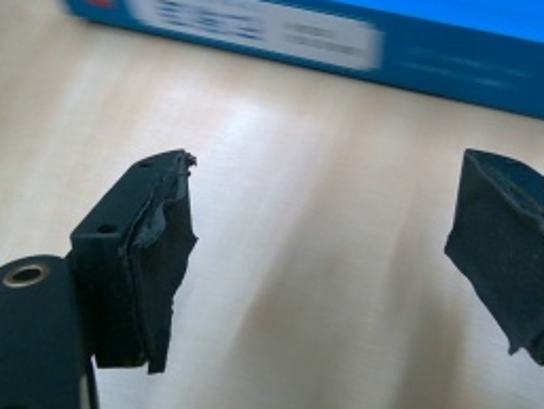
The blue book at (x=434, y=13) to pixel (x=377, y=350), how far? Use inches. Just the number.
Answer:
3.4
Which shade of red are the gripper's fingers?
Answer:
They aren't red; they're black
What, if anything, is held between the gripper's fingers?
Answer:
Nothing
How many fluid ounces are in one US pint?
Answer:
16 fluid ounces
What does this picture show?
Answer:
Two black, fabric-like padded gripper fingers are open over a pale wood-look surface, with a blue box-like or book-like object at the top.
